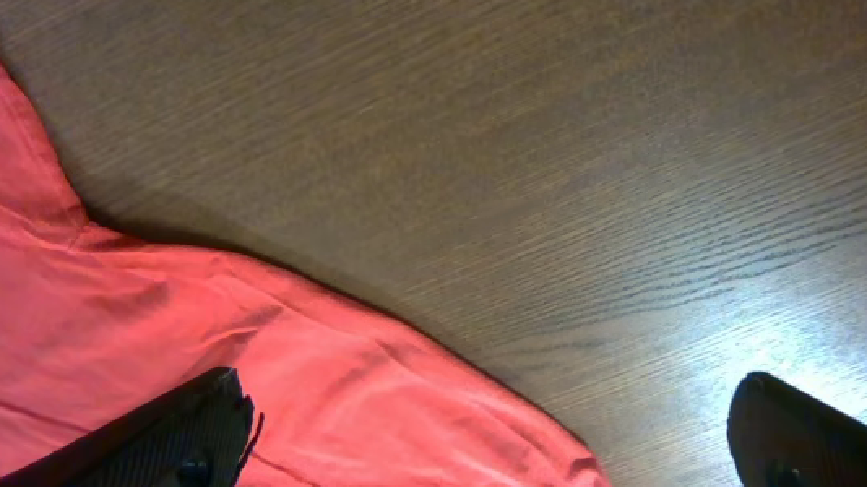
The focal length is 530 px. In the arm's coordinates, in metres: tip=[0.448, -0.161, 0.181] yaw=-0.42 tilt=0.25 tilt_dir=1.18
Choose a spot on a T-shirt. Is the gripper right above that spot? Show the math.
T-shirt: pixel (111, 312)
Where the gripper would land: (492, 208)
Offset right in the image ≈ -0.218 m
Offset up in the image ≈ -0.062 m
Image right, in the arm's axes = (cos(yaw), sin(yaw)) = (cos(-0.42), sin(-0.42)) = (0.913, -0.408)
Image up, in the arm's axes = (-sin(yaw), cos(yaw)) = (0.408, 0.913)
Move = offset right * image right + offset up * image up = -0.218 * (0.913, -0.408) + (-0.062) * (0.408, 0.913) = (-0.224, 0.032) m
Target = tip + move = (0.448, -0.161) + (-0.224, 0.032) = (0.224, -0.129) m
Length of the move = sqrt((-0.224)^2 + 0.032^2) = 0.226 m
Lined up (within 0.02 m)? 0.226 >= 0.02, so no
